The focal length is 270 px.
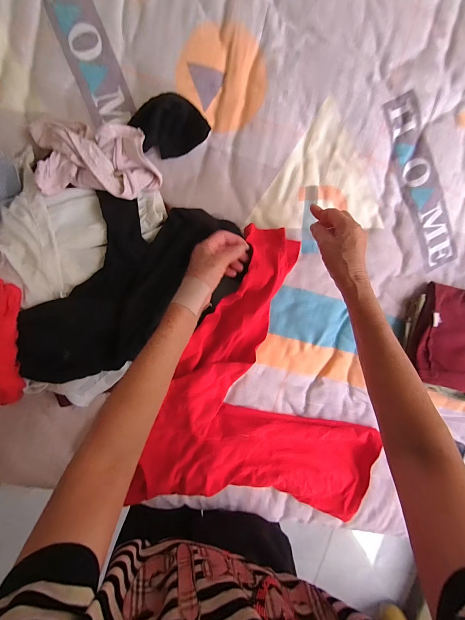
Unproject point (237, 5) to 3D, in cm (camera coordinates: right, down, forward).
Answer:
(0.7, -47.1, 41.6)

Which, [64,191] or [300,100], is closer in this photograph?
[64,191]

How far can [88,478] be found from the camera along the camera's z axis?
0.759ft

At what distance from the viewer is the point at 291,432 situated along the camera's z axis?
1.655 feet

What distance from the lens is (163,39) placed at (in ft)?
1.361

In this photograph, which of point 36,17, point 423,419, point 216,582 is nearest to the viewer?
point 216,582

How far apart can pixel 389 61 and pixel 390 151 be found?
0.141 meters

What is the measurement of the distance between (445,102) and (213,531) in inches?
37.10

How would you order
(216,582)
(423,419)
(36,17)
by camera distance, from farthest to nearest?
1. (36,17)
2. (423,419)
3. (216,582)

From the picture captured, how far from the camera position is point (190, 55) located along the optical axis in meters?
0.417

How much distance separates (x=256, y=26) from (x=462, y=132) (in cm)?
40.5

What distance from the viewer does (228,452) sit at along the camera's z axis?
0.487 meters

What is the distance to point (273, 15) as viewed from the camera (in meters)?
0.421

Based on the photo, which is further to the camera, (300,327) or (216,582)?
(300,327)

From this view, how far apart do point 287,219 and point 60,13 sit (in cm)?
45.6

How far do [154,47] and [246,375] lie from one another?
0.559 m

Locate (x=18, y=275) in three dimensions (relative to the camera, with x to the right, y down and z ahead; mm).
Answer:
(-310, -50, 389)

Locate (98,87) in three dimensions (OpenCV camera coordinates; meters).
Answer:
(-0.208, -0.344, 0.417)

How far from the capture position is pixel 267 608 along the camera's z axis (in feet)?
0.696

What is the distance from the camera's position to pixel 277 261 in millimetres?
437

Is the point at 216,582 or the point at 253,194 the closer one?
the point at 216,582

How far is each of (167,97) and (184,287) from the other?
0.903 feet

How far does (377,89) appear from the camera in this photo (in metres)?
0.455
